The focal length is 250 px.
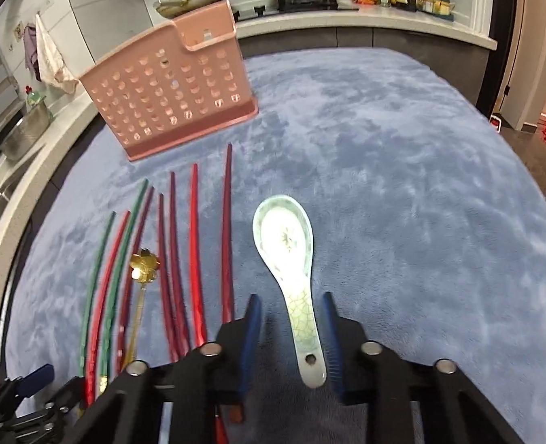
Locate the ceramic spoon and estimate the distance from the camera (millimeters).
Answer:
[290, 259], 152 millimeters

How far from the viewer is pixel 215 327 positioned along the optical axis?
0.478ft

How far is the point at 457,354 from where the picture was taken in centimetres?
9.9

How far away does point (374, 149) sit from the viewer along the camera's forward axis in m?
0.203

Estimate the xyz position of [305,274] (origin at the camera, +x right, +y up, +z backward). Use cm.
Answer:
(1.9, -3.1, -14.7)

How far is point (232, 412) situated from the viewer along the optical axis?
0.364ft

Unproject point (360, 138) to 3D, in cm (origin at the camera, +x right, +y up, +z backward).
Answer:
(8.0, 7.9, -21.4)

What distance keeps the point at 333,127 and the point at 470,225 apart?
0.154m

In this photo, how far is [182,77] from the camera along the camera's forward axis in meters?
0.218

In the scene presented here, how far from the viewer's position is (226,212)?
19.6cm

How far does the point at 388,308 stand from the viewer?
0.422ft

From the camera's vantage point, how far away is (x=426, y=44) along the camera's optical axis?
1.880 ft

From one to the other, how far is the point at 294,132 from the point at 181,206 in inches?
5.03

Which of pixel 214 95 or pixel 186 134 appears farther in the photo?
pixel 186 134

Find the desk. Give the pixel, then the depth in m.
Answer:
(412, 211), 0.161 m

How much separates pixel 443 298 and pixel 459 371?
0.080m

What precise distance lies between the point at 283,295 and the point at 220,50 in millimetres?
232

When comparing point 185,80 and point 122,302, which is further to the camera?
point 185,80

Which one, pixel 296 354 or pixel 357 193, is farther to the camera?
pixel 357 193
